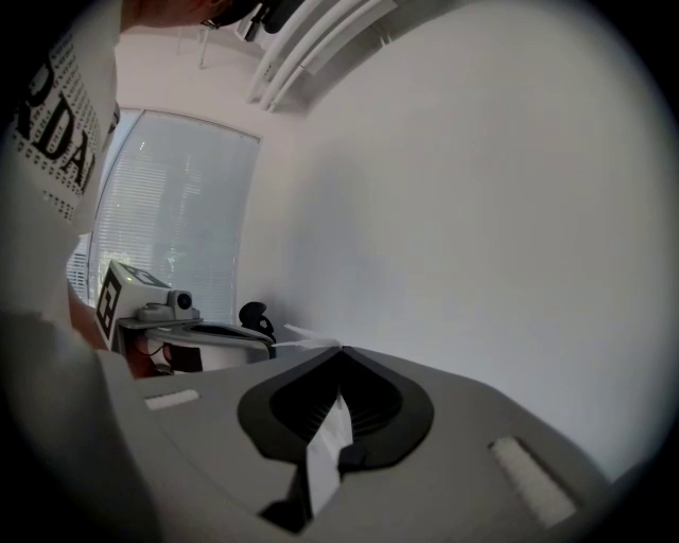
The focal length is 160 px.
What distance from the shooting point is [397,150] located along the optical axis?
466mm

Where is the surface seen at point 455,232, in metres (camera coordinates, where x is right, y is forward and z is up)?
(0.288, 0.344, 0.091)

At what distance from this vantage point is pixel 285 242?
111.0 centimetres

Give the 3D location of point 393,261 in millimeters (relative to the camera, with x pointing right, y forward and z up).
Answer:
(164, 480, 24)

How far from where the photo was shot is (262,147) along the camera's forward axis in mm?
1097

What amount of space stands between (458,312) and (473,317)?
3.8 cm

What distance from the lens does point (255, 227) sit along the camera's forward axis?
3.671 feet

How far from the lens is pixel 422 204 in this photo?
409mm

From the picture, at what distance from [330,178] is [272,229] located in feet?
2.27

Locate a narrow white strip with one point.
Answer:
[327,444]

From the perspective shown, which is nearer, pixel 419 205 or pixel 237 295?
pixel 419 205

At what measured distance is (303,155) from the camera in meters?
1.03

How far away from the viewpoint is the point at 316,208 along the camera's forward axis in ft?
2.71

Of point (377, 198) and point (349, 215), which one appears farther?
point (349, 215)

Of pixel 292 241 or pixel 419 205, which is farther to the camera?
pixel 292 241

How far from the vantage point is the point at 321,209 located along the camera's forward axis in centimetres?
78.7

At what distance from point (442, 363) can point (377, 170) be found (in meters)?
0.66

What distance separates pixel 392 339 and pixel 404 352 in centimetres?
5.5
